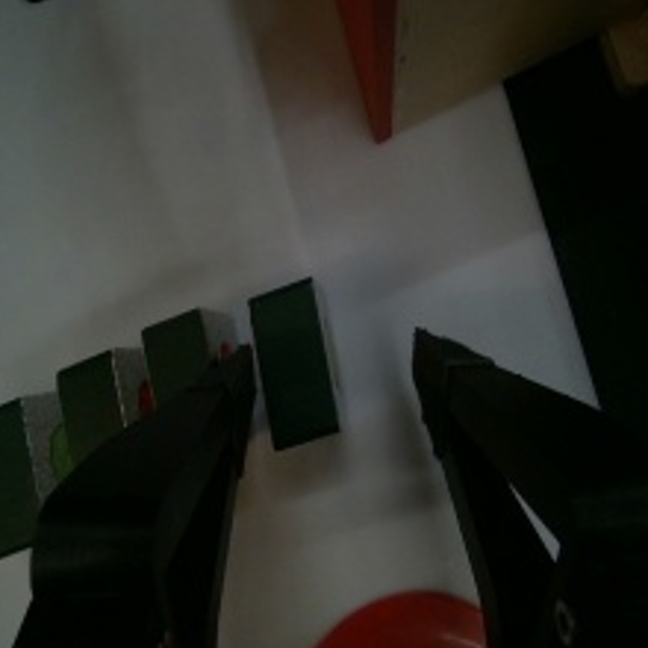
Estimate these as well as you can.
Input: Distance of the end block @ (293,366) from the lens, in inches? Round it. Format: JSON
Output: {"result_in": 5}
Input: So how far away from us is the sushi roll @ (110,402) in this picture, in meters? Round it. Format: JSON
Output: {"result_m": 0.14}
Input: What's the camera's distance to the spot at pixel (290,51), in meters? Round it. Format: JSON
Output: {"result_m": 0.18}
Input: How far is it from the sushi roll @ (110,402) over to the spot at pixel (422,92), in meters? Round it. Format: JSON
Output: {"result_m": 0.12}
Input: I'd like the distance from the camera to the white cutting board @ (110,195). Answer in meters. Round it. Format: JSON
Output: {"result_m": 0.18}
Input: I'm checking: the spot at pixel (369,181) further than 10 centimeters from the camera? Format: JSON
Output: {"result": true}
